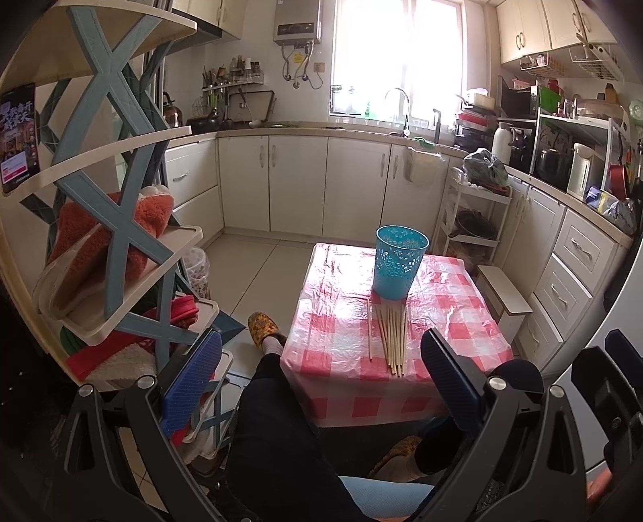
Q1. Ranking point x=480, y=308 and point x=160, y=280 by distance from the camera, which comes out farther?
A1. Looks like point x=480, y=308.

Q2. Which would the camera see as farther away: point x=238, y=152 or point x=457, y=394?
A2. Looks like point x=238, y=152.

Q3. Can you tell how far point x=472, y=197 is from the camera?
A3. The depth is 1304 mm.

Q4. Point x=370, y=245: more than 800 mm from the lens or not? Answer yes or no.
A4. Yes

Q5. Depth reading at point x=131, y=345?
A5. Around 254 mm.

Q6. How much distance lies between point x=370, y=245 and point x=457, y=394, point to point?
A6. Straight line: 1616 mm.

